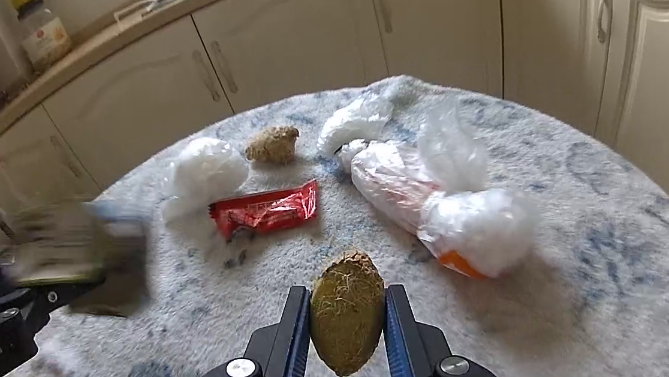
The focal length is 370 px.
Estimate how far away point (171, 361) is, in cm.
17.8
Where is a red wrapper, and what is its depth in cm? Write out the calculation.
Pixel: (267, 209)
Opposite edges: (215, 223), (317, 201)
Apparent size = √((317 − 215)² + (223 − 201)²) = 104 px
Real size ≈ 6.9 cm
Distance from the camera = focal length × real size / apparent size = 370 × 6.9 / 104 = 24.5 cm
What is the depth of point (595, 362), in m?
0.125
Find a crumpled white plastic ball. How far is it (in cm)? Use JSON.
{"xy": [205, 173], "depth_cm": 23.6}
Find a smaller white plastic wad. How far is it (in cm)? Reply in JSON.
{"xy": [348, 117], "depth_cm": 25.0}
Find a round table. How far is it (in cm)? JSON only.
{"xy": [620, 335], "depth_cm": 12.8}
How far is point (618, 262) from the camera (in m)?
0.153
